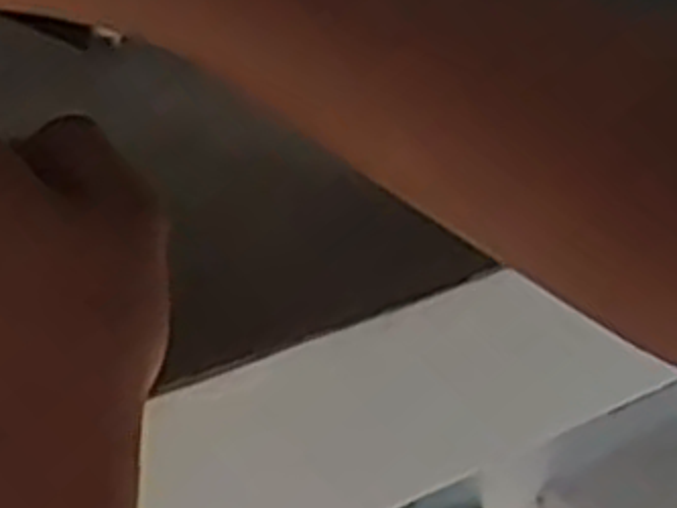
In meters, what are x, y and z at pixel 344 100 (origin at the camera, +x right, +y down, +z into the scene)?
(0.001, -0.040, 0.344)

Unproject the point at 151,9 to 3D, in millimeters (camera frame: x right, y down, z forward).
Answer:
(-48, -62, 333)

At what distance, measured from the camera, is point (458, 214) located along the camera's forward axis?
0.360 m

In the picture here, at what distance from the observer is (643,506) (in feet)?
3.755

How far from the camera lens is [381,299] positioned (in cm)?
49.8

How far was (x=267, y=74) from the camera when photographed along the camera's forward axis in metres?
0.339

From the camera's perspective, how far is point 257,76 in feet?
1.117

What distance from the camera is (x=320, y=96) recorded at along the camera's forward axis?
0.343 m

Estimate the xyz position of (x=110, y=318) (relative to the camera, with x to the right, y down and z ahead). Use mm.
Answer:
(-61, 17, 348)

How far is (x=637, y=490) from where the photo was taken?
114.1cm

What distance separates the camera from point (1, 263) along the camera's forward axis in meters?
0.342

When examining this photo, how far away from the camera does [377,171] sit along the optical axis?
35.6 centimetres
